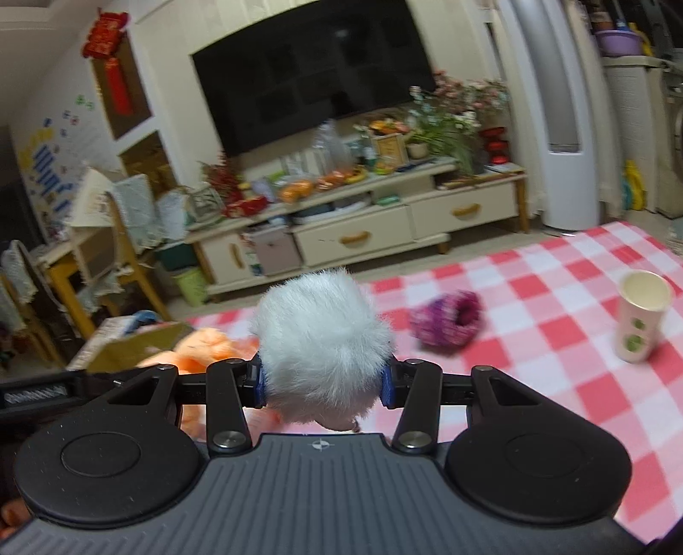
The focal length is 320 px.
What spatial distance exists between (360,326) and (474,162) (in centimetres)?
143.6

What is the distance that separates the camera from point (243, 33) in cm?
122.5

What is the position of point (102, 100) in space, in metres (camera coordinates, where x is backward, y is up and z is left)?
(-1.468, 1.142, 1.505)

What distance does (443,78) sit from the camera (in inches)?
49.51

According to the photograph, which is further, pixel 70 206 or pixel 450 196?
pixel 70 206

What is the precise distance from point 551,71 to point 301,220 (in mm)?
1332

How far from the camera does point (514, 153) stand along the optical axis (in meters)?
1.323

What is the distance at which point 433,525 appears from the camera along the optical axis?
0.037 meters

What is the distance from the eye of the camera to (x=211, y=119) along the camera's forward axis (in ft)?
4.935

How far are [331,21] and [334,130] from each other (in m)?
0.591

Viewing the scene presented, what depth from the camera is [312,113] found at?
4.630 ft

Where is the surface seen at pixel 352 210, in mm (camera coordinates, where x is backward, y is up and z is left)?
(-1394, 279, -102)

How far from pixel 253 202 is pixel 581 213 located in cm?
151.7

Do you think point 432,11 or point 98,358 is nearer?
point 98,358

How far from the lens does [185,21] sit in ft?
4.055

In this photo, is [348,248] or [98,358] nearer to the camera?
[98,358]

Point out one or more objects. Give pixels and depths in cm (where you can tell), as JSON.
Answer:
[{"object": "paper cup", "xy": [640, 320]}, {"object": "white fluffy toy", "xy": [320, 341], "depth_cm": 11.4}, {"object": "purple knitted ring", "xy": [446, 320]}]

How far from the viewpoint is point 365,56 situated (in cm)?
124.6
